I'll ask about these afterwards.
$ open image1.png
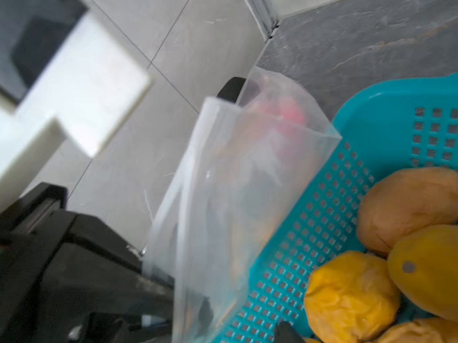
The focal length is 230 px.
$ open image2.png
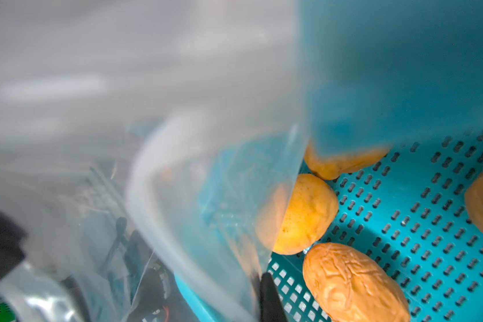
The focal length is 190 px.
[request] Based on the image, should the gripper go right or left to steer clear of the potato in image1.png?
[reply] Left.
